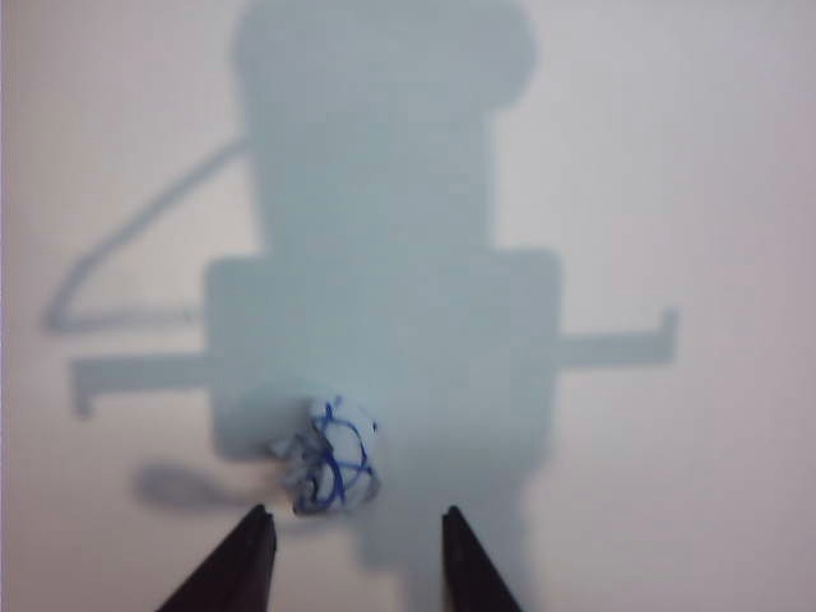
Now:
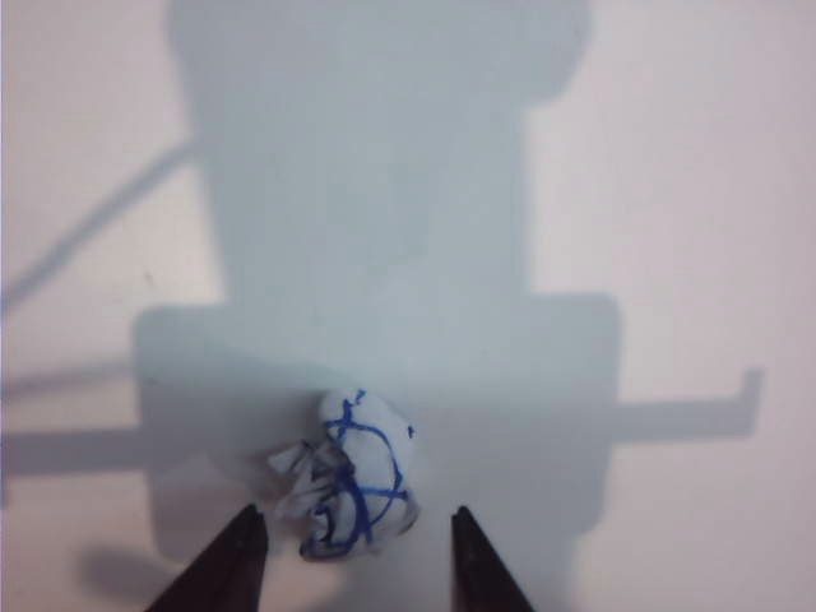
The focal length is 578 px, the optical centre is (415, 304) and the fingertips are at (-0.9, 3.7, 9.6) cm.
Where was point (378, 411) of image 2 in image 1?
[351, 411]
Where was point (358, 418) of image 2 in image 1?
[337, 416]
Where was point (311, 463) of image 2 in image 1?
[302, 448]
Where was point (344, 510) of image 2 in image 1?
[326, 476]
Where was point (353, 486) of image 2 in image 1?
[332, 460]
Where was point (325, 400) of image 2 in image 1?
[313, 403]
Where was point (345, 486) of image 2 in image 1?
[326, 460]
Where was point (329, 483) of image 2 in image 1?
[315, 461]
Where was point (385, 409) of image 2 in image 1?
[356, 410]
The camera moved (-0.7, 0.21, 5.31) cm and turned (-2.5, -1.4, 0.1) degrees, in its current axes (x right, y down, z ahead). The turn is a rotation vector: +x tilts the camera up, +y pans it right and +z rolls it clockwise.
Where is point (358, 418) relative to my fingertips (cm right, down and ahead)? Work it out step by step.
In image 1: (337, 416)
Lens distortion: small
Without the rotation = (337, 416) rotated by (2.5, 1.4, -0.1) degrees = (352, 390)
Parallax in y = 390 − 418 = -28 px
Pixels from centre = 390 − 304 = 86 px
Depth = (focal length × move down − pixels from centre × move ahead) / parallax = (578 × 0.21 − 86 × 5.31) / (-28) = (121.38 − 456.66) / (-28) = -335.28 / (-28) = 12.0 cm
Right of the camera = (x − centre x) × depth / focal length = (358 − 415) × 12.0 / 578 = -1.2 cm
Down from the camera = (y − centre y) × depth / focal length = (418 − 304) × 12.0 / 578 = 2.4 cm
From the fingertips = (right, down, depth) − fingertips = (-1.2, 2.4, 12.0) − (-0.9, 3.7, 9.6) = (-0.3, -1.3, 2.4) cm
Is that point where the fingertips would close? no
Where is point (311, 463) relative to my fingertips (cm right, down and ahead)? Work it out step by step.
In image 1: (302, 448)
Lens distortion: small
Without the rotation = (302, 448) rotated by (2.5, 1.4, -0.1) degrees = (318, 421)
Parallax in y = 421 − 463 = -42 px
Pixels from centre = 421 − 304 = 117 px
Depth = (focal length × move down − pixels from centre × move ahead) / parallax = (578 × 0.21 − 117 × 5.31) / (-42) = (121.38 − 621.27) / (-42) = -499.89 / (-42) = 11.9 cm
Right of the camera = (x − centre x) × depth / focal length = (311 − 415) × 11.9 / 578 = -2.1 cm
Down from the camera = (y − centre y) × depth / focal length = (463 − 304) × 11.9 / 578 = 3.3 cm
From the fingertips = (right, down, depth) − fingertips = (-2.1, 3.3, 11.9) − (-0.9, 3.7, 9.6) = (-1.2, -0.4, 2.3) cm
Is that point where the fingertips would close? no
